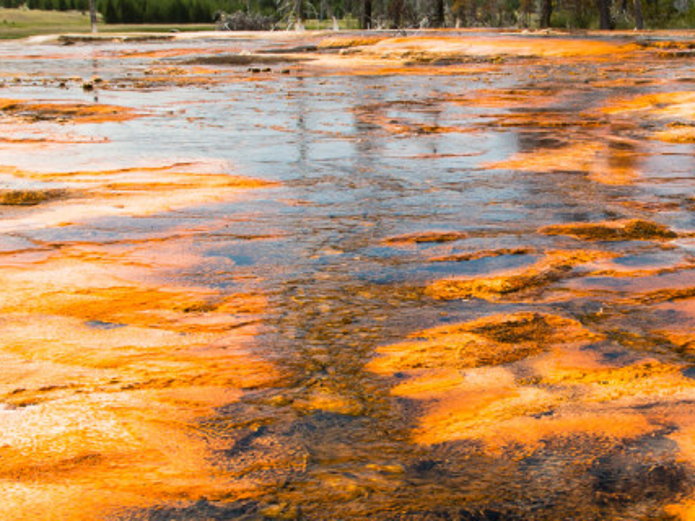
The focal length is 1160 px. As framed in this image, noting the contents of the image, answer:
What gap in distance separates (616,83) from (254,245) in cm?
751

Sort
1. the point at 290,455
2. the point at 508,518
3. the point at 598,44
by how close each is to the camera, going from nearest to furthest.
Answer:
the point at 508,518 → the point at 290,455 → the point at 598,44

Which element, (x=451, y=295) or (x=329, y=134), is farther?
(x=329, y=134)

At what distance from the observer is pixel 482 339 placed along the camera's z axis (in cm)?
229

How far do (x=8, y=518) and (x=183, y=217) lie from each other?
91.7 inches

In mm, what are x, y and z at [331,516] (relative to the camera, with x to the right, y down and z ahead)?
(-17, 328, 1497)

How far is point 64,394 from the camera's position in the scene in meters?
2.06

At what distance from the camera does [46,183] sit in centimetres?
463

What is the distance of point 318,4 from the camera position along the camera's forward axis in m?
58.3

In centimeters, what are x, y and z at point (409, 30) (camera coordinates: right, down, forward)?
(173, -625, 3147)

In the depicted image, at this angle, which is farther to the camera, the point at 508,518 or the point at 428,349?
the point at 428,349

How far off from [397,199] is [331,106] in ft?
14.4

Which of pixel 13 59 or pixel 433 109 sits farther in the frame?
pixel 13 59

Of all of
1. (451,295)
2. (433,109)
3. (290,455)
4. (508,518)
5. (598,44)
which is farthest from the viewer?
(598,44)

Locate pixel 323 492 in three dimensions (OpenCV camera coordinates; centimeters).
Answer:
(-3, 31, 158)

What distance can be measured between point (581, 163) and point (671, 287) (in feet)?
7.51

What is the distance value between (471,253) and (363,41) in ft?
60.8

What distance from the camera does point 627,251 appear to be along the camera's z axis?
10.1 ft

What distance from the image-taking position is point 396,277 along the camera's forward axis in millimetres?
2898

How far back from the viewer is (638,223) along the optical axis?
11.3ft

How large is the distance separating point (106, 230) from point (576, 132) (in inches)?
128

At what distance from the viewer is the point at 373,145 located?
5797 millimetres

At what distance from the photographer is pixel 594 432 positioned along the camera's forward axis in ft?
5.69
